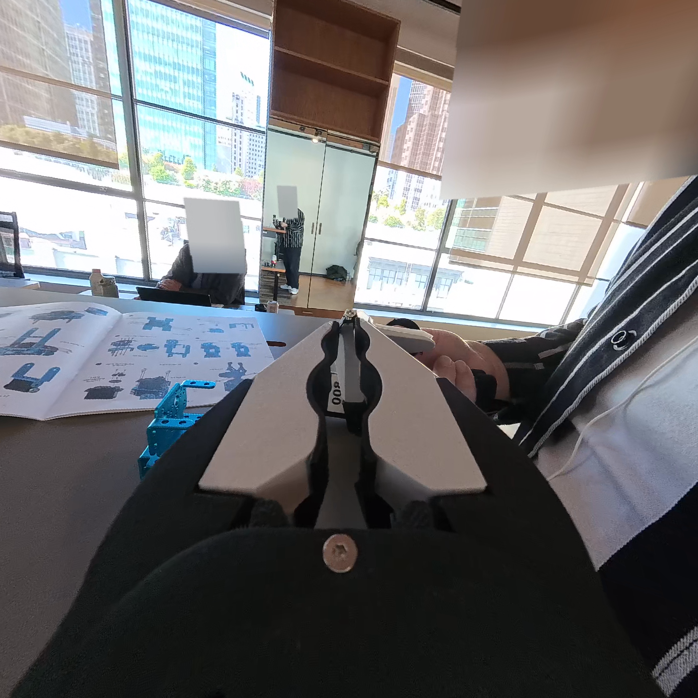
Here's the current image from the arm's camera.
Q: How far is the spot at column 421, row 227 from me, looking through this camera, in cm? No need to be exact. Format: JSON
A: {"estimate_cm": 360}
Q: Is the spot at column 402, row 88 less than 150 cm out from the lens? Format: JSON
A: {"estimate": false}
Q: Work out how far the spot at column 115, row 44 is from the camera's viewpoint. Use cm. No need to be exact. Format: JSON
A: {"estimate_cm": 243}
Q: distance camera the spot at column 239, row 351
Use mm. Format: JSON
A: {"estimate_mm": 424}
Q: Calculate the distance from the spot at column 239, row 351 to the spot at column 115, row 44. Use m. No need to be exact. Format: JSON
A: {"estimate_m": 3.69}
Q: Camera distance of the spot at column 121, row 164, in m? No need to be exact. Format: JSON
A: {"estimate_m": 2.77}
